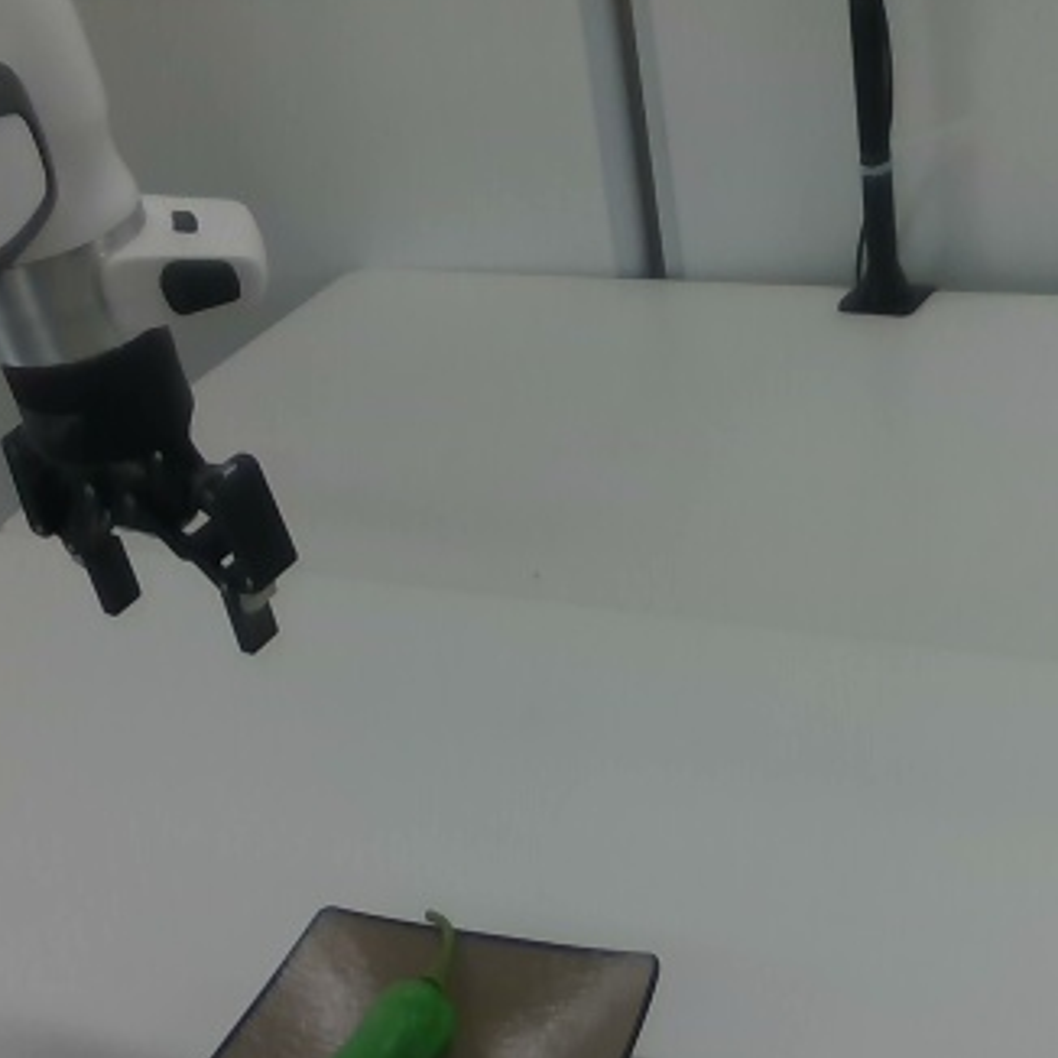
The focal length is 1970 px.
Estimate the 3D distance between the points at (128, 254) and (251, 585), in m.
0.161
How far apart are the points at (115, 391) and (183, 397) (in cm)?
4.1
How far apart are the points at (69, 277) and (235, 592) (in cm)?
16.8
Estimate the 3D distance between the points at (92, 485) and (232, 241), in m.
0.143
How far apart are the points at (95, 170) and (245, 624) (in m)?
0.224
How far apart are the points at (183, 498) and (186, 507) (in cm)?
0.9
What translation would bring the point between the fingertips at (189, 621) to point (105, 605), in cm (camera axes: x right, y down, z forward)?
-4.5, -0.9, 1.1
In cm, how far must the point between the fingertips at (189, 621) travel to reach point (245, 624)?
5.3
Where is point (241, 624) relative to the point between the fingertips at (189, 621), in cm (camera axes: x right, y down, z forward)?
3.4, 0.3, -4.2
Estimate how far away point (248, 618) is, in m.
0.936
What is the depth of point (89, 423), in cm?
86.3
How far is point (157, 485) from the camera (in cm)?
89.9
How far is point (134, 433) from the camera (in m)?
0.872
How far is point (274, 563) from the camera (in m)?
0.910
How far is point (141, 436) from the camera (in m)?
0.875
